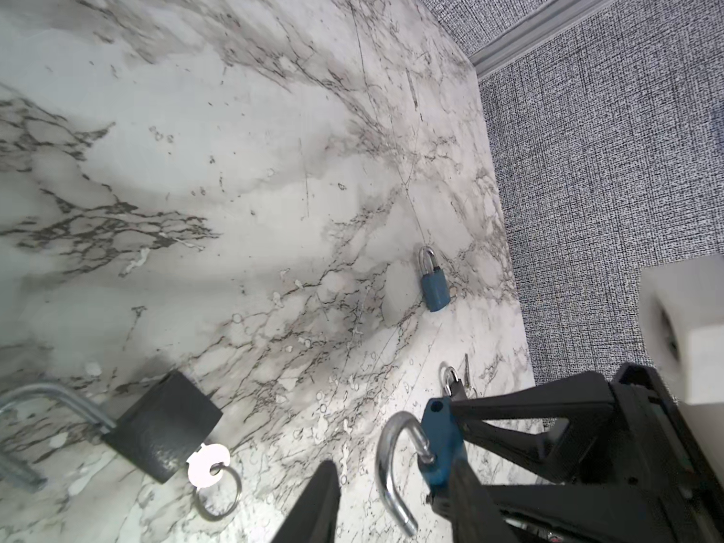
Input: How far does the camera sit from the black padlock near (163, 426)? I need it in inches.
Output: 5.0
Input: Do I correct left or right to get aligned with the black padlock near (163, 426)?
Output: left
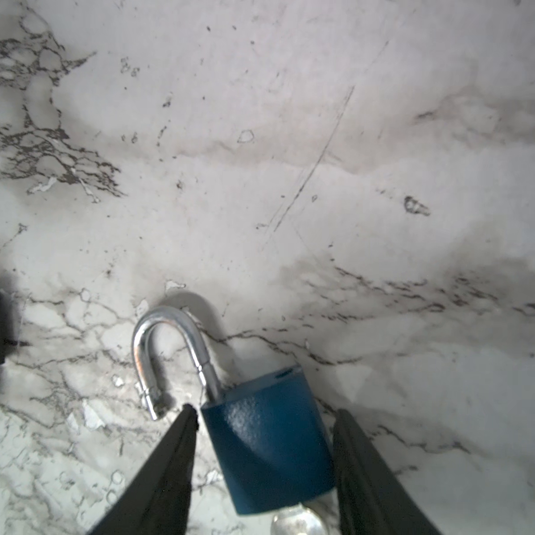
Input: How far does the camera sit from the blue padlock near (268, 449)? I need it in inches.
Output: 3.7
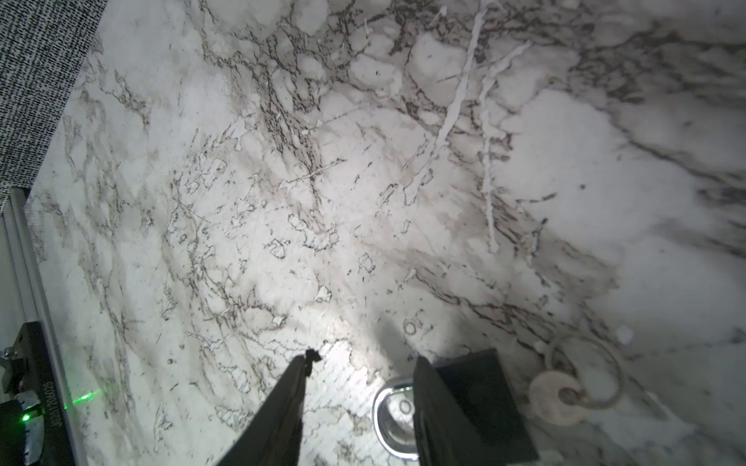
Input: How far does the camera sit from the black padlock near (480, 403)? I need it in inches.
Output: 3.6
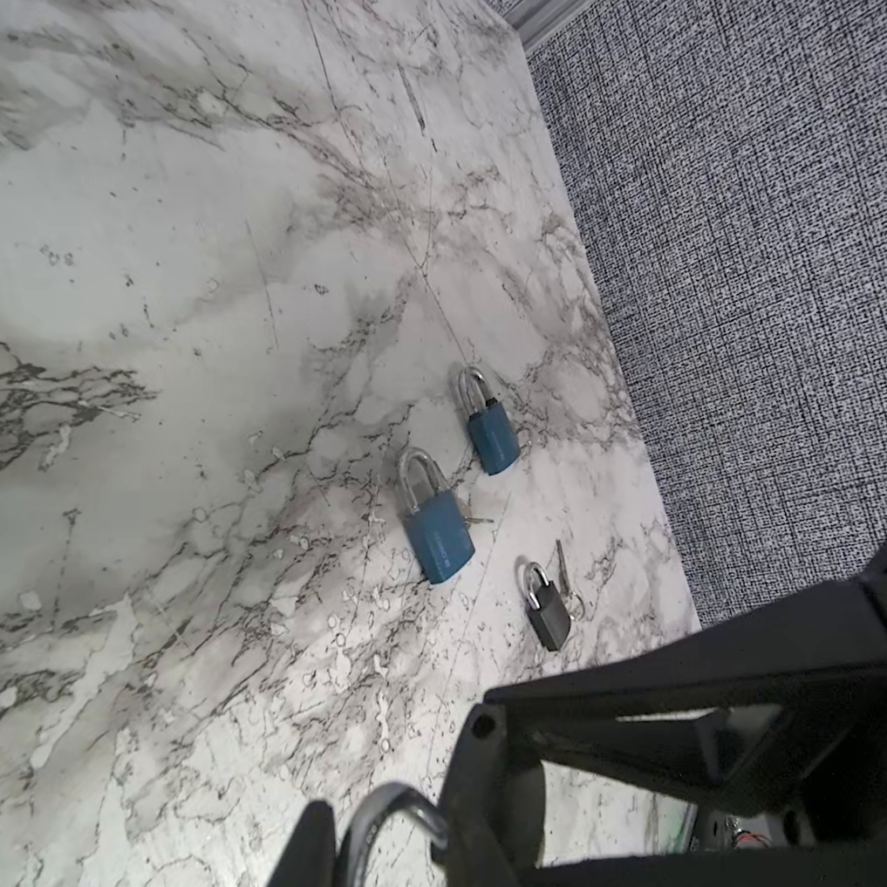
Input: How far does the camera sit from the blue padlock near (436, 534)? I need it in inches.
Output: 11.4
